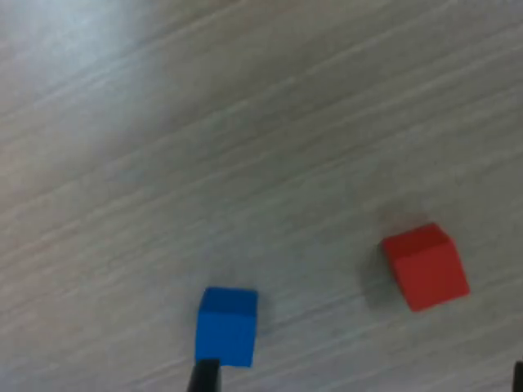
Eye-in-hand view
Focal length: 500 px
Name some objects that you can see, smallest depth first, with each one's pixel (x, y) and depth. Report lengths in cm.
1. red cube: [426, 264], 20.6 cm
2. blue cube: [227, 319], 21.6 cm

